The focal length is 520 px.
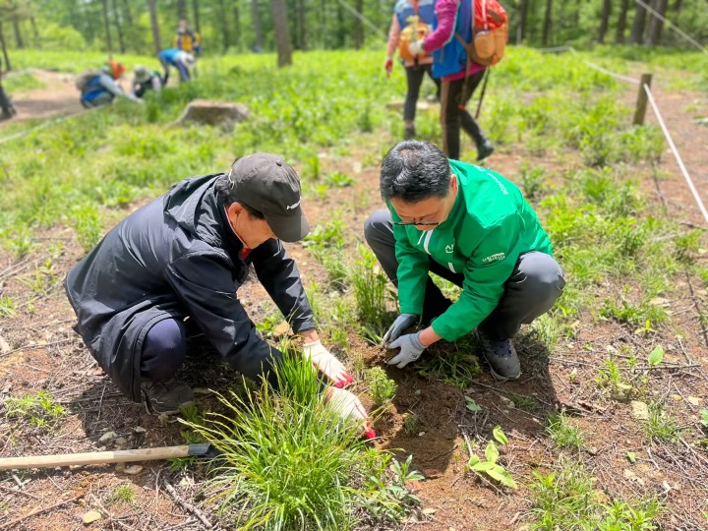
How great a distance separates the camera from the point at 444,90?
4430mm

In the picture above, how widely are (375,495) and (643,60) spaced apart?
12474mm

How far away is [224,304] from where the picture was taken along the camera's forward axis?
195 cm

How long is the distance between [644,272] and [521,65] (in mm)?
6907

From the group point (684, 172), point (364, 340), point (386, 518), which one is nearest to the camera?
point (386, 518)

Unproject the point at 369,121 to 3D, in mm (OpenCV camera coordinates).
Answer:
(181, -1707, 6199)

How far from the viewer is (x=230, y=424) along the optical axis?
7.54 feet

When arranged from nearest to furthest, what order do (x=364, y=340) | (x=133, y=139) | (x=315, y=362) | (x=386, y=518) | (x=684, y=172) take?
1. (x=386, y=518)
2. (x=315, y=362)
3. (x=364, y=340)
4. (x=684, y=172)
5. (x=133, y=139)

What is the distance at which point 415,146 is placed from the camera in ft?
6.40

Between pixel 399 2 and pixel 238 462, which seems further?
pixel 399 2

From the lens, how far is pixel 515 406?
2367 mm

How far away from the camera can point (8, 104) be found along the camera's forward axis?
927cm

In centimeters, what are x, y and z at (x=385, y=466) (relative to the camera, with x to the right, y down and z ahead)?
(12, 78, 204)

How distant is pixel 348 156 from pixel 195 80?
5.55 meters

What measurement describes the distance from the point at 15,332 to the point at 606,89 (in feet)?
26.2

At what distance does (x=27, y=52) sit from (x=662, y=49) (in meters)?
25.3

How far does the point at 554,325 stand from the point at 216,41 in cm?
4308

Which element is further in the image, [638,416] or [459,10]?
[459,10]

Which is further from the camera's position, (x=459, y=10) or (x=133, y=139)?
(x=133, y=139)

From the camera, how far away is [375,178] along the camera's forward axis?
486 centimetres

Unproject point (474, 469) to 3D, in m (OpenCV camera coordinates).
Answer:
(0.46, 0.79, 2.02)

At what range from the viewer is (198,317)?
1956 millimetres

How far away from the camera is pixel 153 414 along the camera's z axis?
233 cm
